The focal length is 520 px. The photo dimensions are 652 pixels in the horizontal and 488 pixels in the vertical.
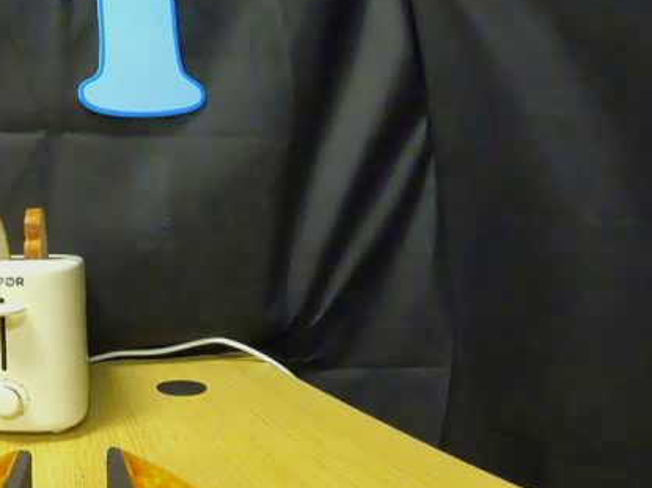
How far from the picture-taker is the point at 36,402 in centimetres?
35.3

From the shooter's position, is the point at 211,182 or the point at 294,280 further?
the point at 294,280

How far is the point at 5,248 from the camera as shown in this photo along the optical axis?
466 millimetres

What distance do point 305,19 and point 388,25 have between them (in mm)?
141

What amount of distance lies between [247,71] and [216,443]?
554 millimetres

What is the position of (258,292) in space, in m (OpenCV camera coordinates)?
(-0.096, 0.078, 0.718)

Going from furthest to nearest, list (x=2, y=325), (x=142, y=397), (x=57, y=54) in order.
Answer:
(x=57, y=54)
(x=142, y=397)
(x=2, y=325)

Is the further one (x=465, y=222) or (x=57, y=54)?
(x=465, y=222)

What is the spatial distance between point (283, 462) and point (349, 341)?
0.44 meters

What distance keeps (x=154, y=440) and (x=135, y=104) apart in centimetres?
47.6

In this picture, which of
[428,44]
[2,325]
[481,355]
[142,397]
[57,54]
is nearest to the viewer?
[2,325]

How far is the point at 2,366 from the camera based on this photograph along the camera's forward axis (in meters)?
0.34

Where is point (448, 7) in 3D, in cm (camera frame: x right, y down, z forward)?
(23.4, -38.9, 69.8)

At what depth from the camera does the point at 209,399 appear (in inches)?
20.36

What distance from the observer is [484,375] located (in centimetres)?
67.3

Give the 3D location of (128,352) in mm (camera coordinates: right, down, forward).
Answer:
(-264, 173, 640)

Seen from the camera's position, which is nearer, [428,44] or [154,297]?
[154,297]

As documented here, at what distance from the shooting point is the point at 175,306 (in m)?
0.66

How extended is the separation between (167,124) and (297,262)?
28.9 centimetres

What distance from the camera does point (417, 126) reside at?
760 mm

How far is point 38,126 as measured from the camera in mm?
546

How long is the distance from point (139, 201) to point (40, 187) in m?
0.13

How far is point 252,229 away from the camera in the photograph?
0.70 m
